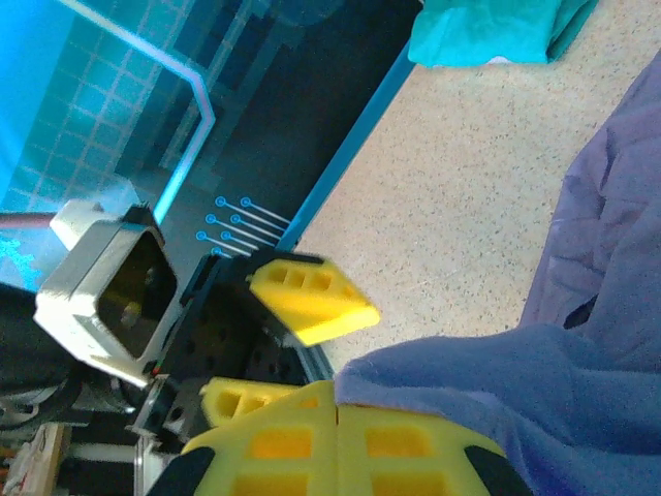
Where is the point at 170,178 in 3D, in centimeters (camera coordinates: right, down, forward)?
(-25.6, -11.7, 63.9)

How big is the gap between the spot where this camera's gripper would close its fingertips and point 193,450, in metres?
0.038

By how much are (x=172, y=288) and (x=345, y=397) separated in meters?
0.133

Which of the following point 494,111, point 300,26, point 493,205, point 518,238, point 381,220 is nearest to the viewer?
point 518,238

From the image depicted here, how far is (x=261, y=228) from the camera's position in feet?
2.442

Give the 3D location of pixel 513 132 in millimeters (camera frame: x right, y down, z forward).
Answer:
(193, -127, 427)

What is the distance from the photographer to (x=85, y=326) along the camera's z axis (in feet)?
0.479

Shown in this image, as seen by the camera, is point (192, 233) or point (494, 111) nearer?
point (494, 111)

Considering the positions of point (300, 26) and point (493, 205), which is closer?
point (493, 205)

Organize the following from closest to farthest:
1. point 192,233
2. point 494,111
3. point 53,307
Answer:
point 53,307, point 494,111, point 192,233

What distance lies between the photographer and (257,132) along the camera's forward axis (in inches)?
25.69

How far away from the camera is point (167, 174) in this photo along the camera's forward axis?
63.4 centimetres

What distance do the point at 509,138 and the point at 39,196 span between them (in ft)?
2.093

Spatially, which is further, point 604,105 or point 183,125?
point 183,125

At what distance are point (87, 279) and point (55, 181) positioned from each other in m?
0.556

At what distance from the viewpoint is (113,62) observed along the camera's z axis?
53.5 cm

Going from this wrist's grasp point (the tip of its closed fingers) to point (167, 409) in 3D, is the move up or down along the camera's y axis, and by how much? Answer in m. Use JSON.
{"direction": "down", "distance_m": 0.034}

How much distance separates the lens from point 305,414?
7.4 cm

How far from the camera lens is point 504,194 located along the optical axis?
1.346ft

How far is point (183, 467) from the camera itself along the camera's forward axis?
0.059m

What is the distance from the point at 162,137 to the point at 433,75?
406mm

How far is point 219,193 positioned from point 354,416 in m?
0.651

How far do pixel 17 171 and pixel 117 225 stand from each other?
0.549 m

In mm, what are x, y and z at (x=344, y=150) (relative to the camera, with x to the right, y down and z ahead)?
(21, -174, 691)

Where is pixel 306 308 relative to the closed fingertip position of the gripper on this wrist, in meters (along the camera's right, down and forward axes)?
(-0.014, -0.007, 0.107)

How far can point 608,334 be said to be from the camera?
269 millimetres

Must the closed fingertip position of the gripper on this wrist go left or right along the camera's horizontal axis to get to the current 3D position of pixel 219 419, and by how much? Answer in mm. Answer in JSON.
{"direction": "left", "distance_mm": 45}
